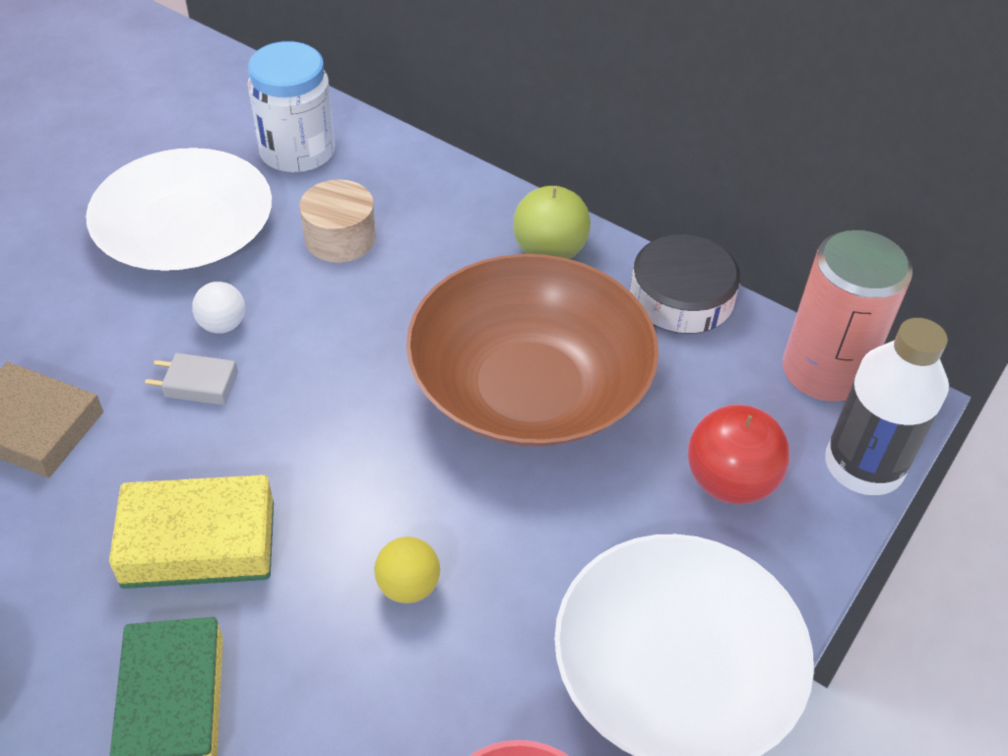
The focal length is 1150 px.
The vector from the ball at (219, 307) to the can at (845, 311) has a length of 18.1 in.
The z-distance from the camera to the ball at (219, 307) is 34.5 in.
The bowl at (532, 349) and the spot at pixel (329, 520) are 8.3 in apart.
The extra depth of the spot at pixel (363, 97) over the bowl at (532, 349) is 18.2 in.
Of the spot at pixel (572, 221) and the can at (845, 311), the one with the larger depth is the spot at pixel (572, 221).
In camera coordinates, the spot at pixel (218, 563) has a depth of 29.3 in.
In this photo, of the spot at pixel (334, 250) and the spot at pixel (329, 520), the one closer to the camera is the spot at pixel (329, 520).
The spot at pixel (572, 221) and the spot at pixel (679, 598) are 12.7 in apart.
